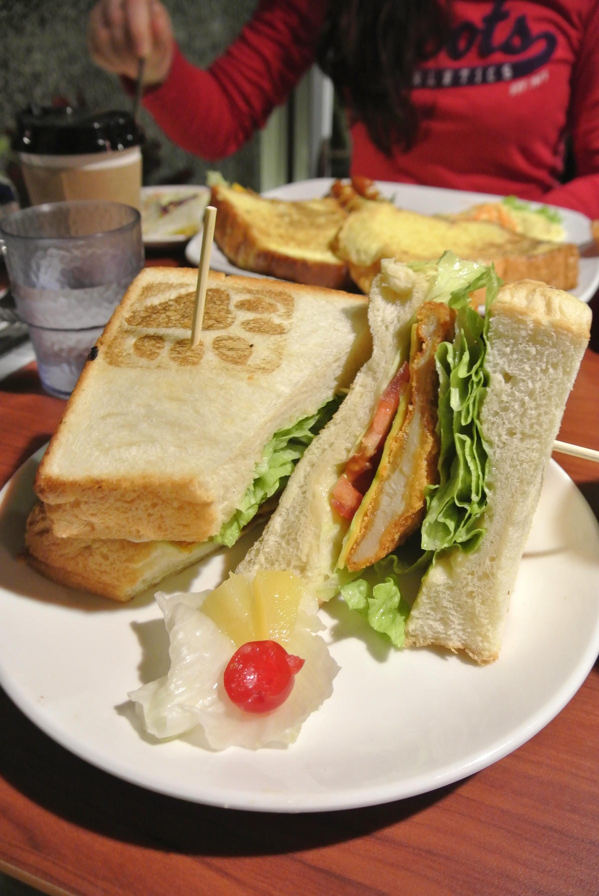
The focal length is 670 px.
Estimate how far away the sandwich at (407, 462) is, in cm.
23.2
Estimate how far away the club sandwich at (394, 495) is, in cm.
23.2
